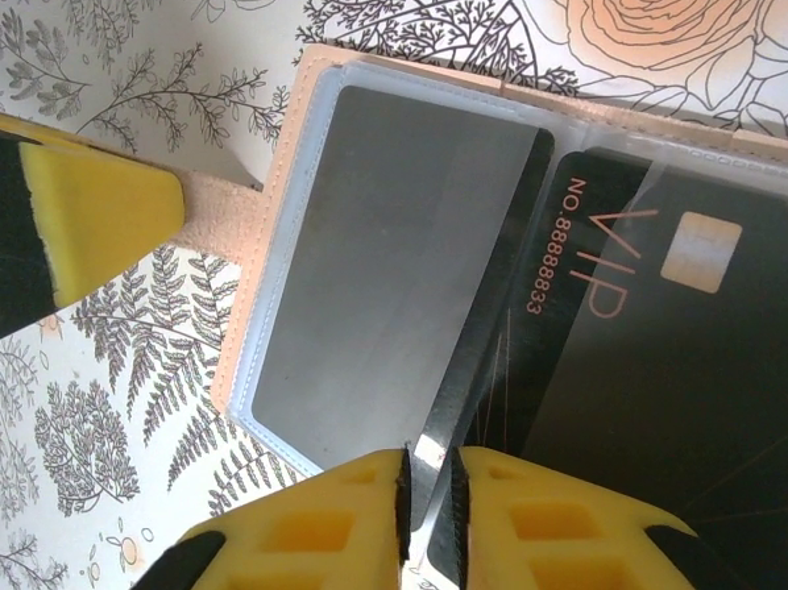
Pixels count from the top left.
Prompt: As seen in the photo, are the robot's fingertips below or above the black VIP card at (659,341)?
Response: below

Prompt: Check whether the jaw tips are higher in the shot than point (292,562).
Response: yes

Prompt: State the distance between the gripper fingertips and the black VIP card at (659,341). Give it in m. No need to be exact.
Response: 0.05 m

